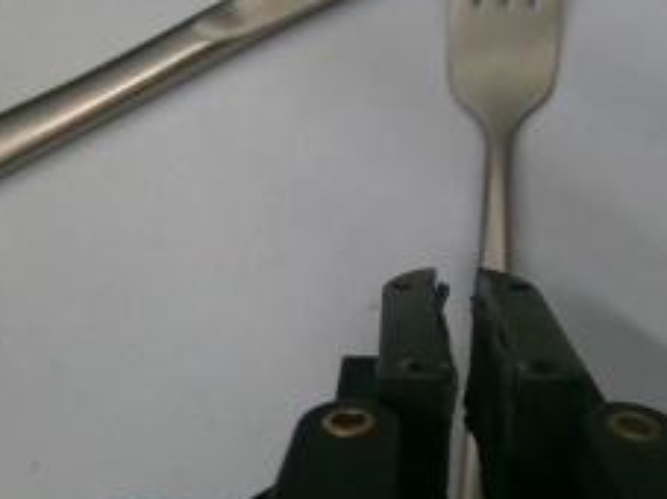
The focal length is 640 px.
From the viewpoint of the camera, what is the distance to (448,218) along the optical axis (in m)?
0.129

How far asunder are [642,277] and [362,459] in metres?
0.081

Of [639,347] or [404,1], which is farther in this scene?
[404,1]

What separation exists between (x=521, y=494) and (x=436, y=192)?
0.238 ft

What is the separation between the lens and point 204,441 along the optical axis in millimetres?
129

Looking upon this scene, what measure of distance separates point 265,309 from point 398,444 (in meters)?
0.071

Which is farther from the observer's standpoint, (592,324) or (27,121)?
(27,121)

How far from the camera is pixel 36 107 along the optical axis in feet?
0.503

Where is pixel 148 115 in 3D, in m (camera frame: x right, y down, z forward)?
(-0.041, -0.030, 0.148)

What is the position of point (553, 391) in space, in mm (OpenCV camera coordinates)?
(25, 16, 69)

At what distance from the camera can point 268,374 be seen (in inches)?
5.08

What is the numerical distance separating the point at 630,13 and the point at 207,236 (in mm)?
101

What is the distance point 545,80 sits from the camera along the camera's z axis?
0.130 meters

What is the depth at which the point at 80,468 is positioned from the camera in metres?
0.133

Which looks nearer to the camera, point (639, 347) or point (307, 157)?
point (639, 347)

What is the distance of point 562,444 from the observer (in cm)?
6.9

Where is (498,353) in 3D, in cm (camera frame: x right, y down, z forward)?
(2.1, 1.3, 7.8)

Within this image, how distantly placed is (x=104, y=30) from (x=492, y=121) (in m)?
0.093

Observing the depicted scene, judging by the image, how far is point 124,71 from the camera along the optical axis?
0.151 meters

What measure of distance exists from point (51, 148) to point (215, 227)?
45 mm

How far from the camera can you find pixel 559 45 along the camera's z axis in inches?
5.21
